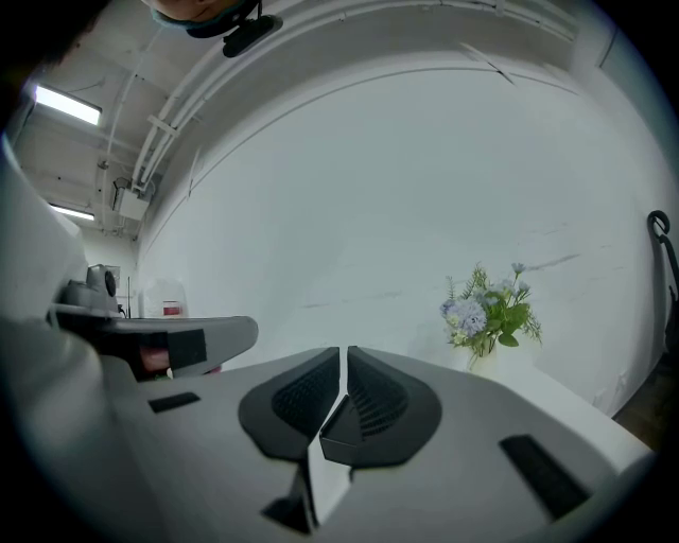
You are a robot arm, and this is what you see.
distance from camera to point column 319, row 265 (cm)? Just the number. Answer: 52.3
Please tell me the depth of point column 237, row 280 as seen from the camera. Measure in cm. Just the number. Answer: 66.1
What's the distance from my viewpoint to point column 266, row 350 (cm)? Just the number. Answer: 56.9
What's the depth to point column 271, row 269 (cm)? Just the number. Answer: 59.3
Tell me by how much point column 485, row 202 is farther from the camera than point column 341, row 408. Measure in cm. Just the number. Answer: 7.9
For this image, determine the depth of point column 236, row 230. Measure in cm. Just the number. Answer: 70.0
